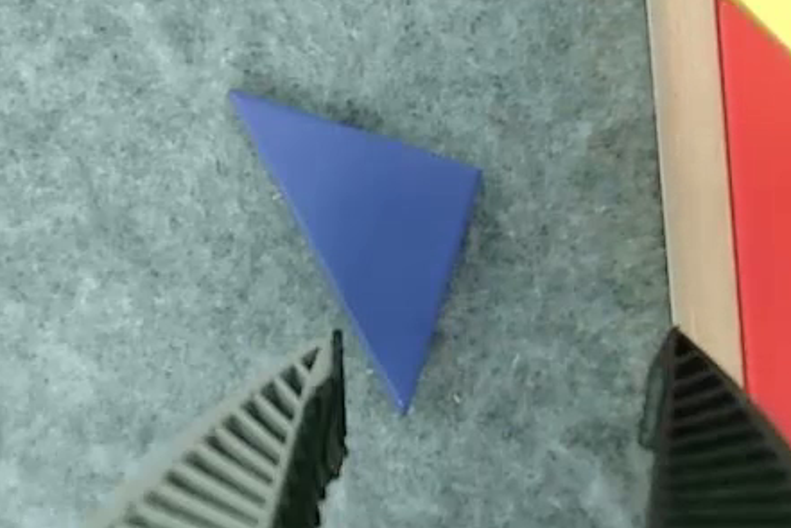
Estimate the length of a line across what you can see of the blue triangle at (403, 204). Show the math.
Real span ≈ 3.2 cm
Endpoints: (315, 253), (471, 167)
Span in pixels = √((471 - 315)² + (253 - 167)²) = 178 px
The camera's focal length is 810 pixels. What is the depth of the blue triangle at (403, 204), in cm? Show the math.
Depth = focal length · real span / span in pixels = 810 · 3.2 / 178 = 14.6 cm
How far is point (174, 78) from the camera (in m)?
0.152
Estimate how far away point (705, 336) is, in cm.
15.6
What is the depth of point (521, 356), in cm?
16.1
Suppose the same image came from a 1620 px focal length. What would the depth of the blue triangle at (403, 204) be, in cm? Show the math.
Depth = focal length · real span / span in pixels = 1620 · 3.2 / 178 = 29.1 cm
